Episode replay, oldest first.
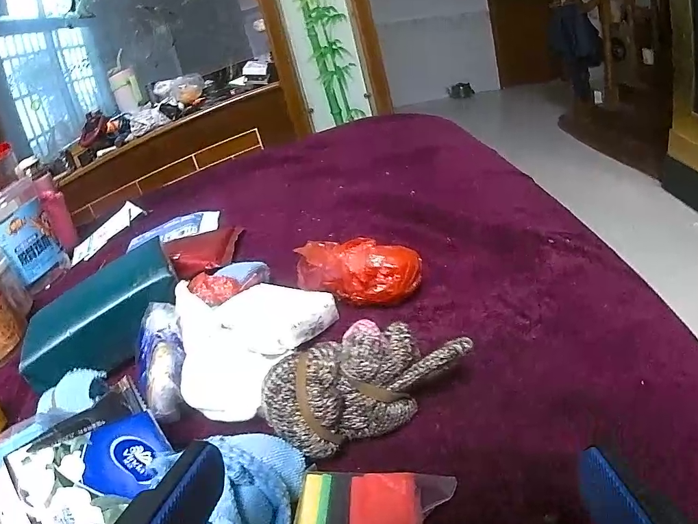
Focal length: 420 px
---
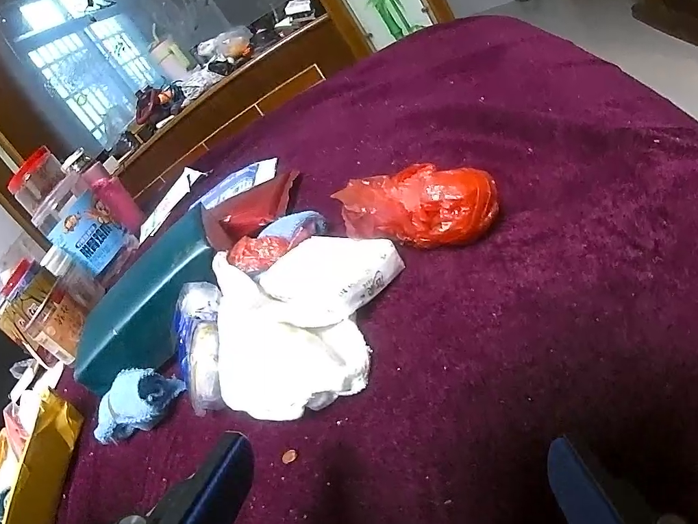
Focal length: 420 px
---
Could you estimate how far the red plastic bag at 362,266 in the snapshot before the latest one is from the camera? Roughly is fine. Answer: Roughly 24 centimetres from the viewpoint.
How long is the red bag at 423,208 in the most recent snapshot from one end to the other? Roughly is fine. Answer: Around 7 centimetres long.
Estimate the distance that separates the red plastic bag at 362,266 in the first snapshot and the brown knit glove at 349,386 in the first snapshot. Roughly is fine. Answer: About 9 centimetres, straight-line.
